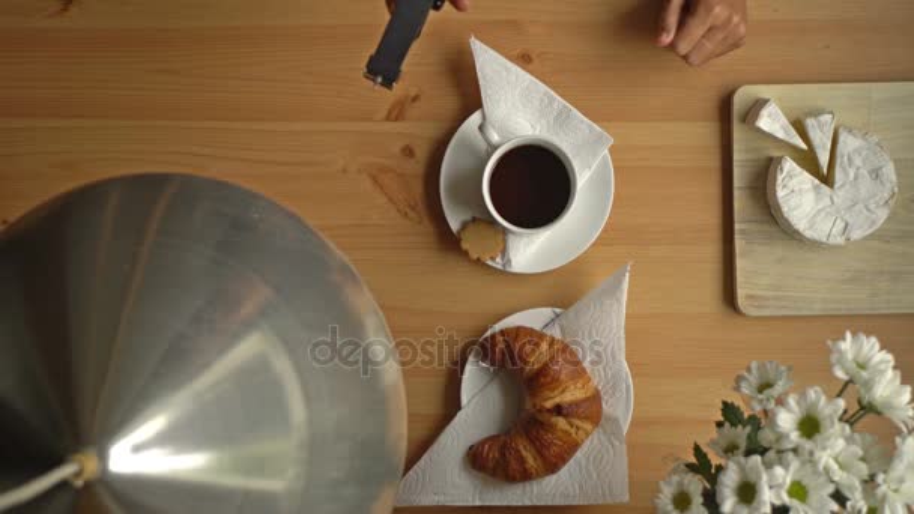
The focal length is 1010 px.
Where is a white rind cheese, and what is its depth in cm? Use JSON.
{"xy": [841, 200], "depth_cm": 88.4}
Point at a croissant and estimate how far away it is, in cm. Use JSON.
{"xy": [543, 408], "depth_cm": 85.5}
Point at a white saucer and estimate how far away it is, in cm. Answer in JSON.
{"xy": [472, 203], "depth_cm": 89.3}
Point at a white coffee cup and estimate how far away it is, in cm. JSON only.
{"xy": [507, 148], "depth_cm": 86.4}
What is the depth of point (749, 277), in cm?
90.0
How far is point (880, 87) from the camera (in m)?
0.902
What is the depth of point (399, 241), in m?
0.910
